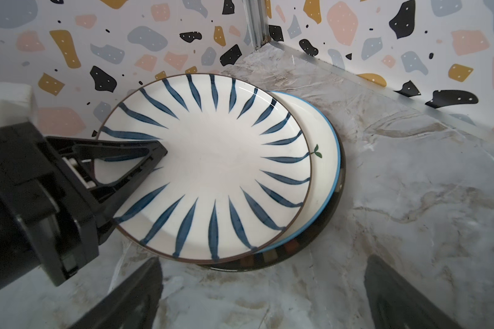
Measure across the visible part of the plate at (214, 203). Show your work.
Physical size ≈ 20.1 cm
Edge pixels: (188, 74), (229, 260)
Apparent size = √((229 − 188)² + (260 − 74)²) = 190 px
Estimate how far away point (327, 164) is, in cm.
21.5
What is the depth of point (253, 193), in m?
0.211
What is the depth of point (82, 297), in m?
0.204
